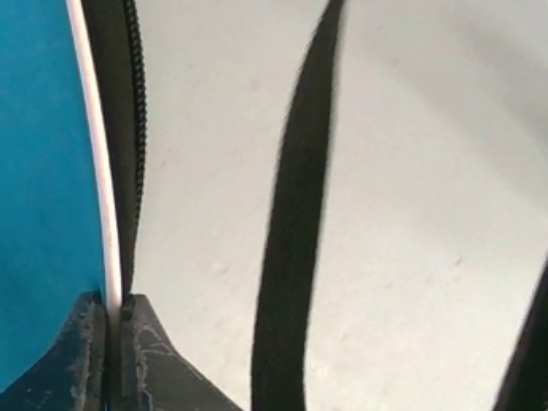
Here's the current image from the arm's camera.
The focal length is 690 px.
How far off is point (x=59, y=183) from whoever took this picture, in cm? Roughly 13.2 cm from the viewpoint.
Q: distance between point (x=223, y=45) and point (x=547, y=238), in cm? The distance is about 23.7 cm.
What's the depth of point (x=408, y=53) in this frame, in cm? 43.4 cm from the camera.
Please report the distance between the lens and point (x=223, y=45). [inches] About 14.3 in.
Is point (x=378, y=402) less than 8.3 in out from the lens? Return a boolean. false
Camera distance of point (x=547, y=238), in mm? 462 mm.
